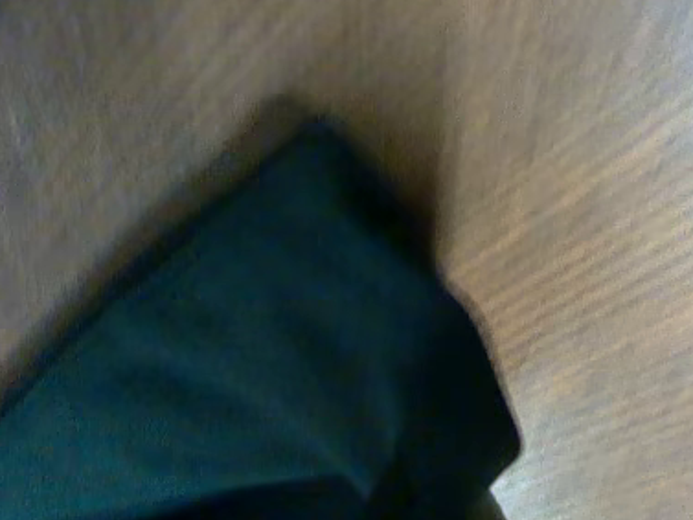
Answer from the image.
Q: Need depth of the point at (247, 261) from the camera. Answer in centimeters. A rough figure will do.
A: The depth is 10 cm.
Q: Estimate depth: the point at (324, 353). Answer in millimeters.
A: Its depth is about 102 mm.
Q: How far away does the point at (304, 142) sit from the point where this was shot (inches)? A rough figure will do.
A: Looks like 3 in.
